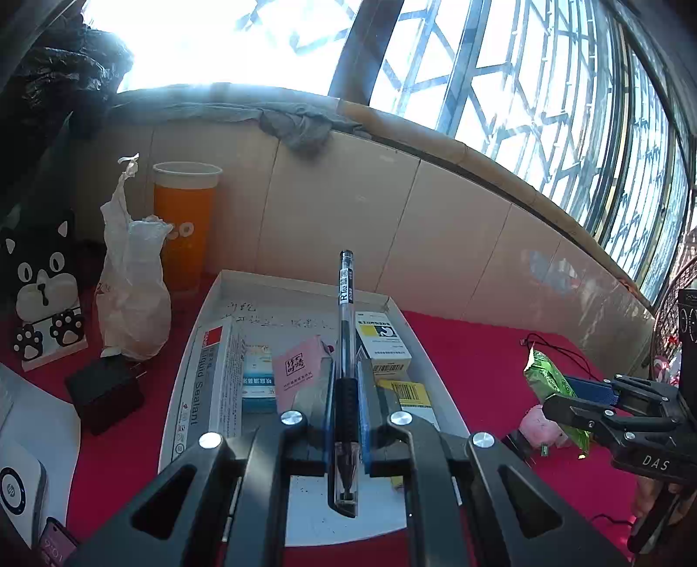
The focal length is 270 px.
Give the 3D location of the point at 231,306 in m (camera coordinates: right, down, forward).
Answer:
(-0.150, 0.015, 0.332)

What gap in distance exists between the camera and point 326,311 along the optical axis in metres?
0.390

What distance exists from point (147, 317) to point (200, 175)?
0.514 ft

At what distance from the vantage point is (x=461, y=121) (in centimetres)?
52.0

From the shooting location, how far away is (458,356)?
39.0cm

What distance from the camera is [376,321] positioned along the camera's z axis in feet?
1.018

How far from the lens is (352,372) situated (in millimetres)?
116

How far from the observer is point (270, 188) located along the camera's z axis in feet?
1.106

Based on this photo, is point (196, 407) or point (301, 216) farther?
point (301, 216)

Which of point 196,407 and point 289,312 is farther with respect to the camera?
point 289,312

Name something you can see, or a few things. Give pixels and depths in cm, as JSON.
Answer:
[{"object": "pink box", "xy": [301, 371], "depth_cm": 21.1}, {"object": "sealant box", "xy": [209, 375], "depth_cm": 18.4}, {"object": "white tray", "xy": [304, 287], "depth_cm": 36.9}, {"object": "yellow-and-white box", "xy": [381, 340], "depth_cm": 28.3}, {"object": "white plastic bag", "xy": [131, 296], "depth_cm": 16.8}, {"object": "orange cup", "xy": [185, 222], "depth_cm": 25.8}]

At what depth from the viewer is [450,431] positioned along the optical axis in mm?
232

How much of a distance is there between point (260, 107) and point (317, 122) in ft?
0.276

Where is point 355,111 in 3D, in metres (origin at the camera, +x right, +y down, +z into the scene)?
(0.015, -0.265, 0.322)

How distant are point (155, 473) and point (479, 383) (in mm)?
404

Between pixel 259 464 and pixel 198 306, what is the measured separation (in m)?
0.304

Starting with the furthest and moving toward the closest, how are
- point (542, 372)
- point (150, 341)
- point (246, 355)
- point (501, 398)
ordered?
point (501, 398), point (246, 355), point (150, 341), point (542, 372)

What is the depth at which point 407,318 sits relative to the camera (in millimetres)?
450
